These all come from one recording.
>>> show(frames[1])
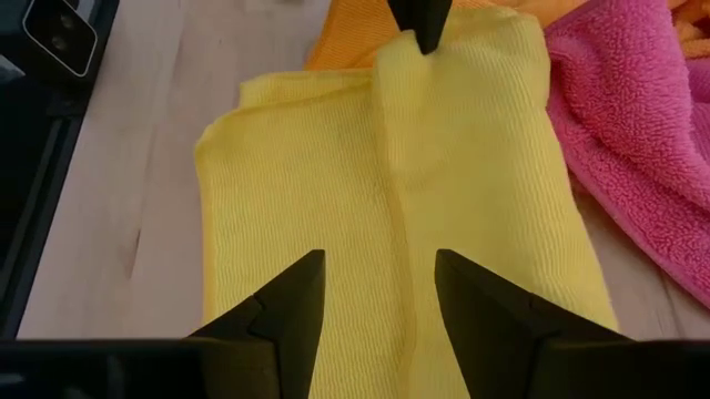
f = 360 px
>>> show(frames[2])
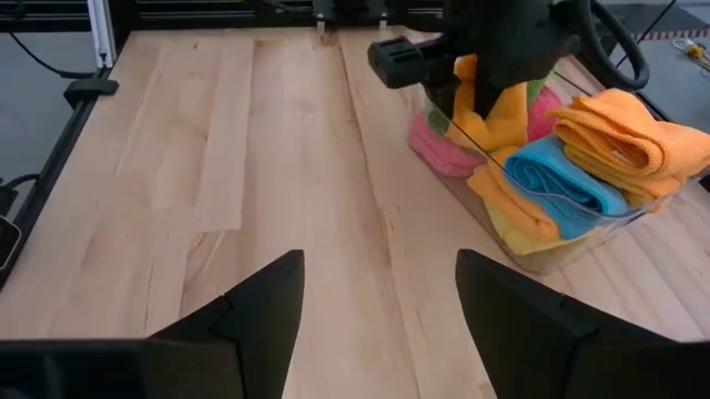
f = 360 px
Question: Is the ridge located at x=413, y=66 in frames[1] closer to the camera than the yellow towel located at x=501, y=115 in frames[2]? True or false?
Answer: true

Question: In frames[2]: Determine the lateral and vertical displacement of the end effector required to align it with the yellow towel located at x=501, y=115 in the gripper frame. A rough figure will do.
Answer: 5 inches right, 1 inch up

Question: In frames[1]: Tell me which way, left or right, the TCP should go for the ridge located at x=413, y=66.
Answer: right

